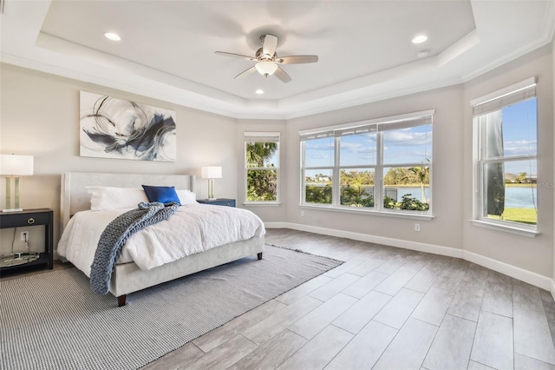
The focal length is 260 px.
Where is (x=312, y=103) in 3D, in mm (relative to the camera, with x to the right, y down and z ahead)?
(681, -1572, 5023)

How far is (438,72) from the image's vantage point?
11.7ft

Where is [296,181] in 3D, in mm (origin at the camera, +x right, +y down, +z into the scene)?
(412, -86, 5723)

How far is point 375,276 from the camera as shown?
296 centimetres

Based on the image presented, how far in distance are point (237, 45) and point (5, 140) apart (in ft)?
10.1

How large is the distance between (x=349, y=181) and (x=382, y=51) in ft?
7.78

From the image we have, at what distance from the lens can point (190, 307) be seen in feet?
7.27

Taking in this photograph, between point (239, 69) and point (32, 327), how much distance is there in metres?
3.61

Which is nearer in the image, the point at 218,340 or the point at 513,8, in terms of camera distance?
the point at 218,340

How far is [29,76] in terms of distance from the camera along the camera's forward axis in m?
3.31

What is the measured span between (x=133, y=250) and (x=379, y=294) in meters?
2.27

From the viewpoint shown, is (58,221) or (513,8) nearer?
(513,8)

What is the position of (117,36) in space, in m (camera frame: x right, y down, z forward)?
(-1.84, -1.70, 2.99)

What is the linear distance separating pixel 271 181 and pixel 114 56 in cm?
360

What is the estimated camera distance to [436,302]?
2.33 m

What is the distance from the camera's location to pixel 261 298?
242 centimetres

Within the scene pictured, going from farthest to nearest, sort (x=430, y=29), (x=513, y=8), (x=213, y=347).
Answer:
1. (x=430, y=29)
2. (x=513, y=8)
3. (x=213, y=347)

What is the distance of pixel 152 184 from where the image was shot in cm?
431

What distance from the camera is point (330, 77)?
4.16 metres

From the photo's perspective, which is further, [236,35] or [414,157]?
[414,157]

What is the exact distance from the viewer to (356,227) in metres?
4.80

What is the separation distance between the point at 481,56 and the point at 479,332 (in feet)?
9.91

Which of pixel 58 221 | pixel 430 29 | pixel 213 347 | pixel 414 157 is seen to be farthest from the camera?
pixel 414 157
